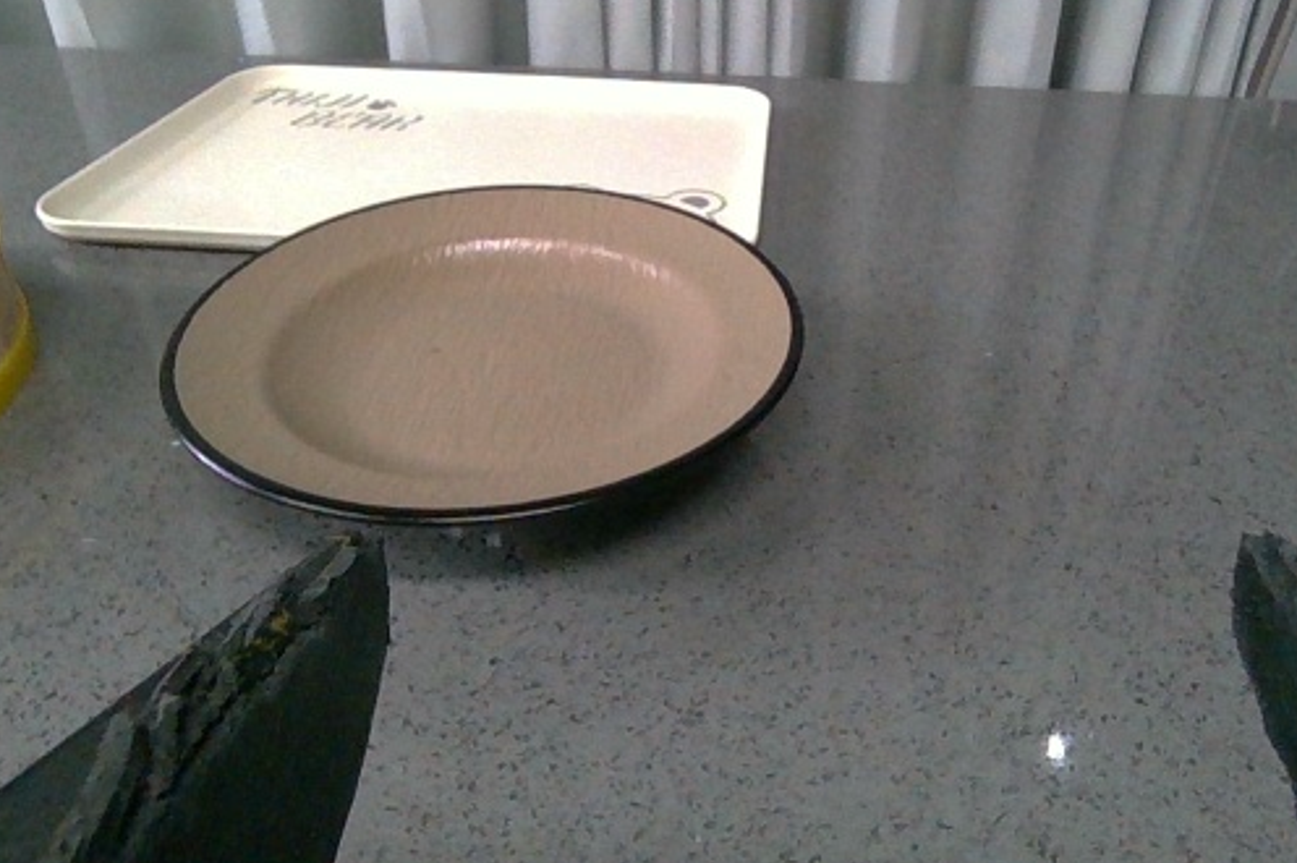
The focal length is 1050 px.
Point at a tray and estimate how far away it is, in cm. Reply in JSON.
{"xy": [281, 147], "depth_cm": 65.1}
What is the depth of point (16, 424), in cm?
40.0
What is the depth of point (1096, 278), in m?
0.518
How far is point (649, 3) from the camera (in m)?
0.769
